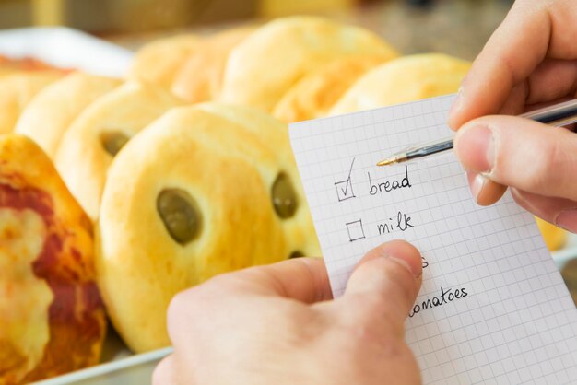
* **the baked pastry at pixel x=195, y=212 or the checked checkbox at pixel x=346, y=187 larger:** the baked pastry
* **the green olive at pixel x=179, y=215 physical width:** 0.6in
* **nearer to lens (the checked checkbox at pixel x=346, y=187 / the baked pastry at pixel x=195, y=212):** the checked checkbox
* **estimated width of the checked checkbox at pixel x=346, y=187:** 0.2in
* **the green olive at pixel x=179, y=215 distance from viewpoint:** 17.3in
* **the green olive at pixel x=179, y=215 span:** 0.9in
